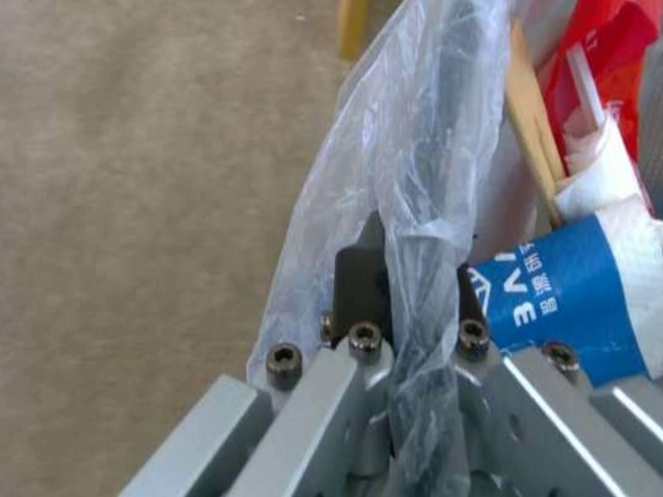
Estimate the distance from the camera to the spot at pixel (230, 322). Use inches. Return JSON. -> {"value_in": 17}
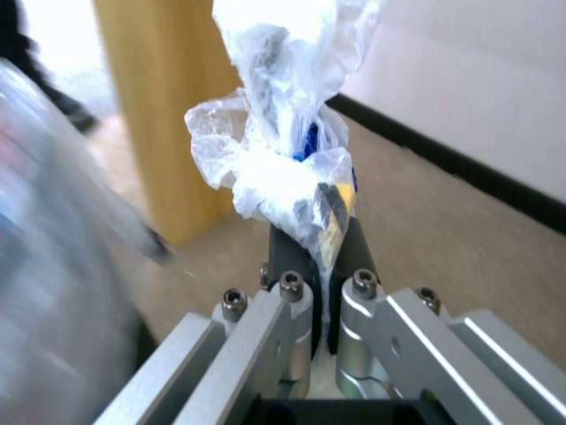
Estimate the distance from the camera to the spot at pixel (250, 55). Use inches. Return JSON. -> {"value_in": 5}
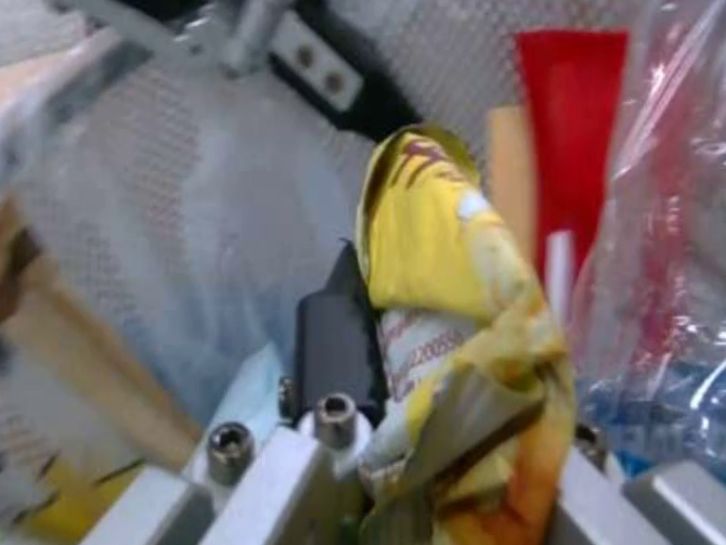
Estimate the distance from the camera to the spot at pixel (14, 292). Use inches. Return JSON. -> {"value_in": 5}
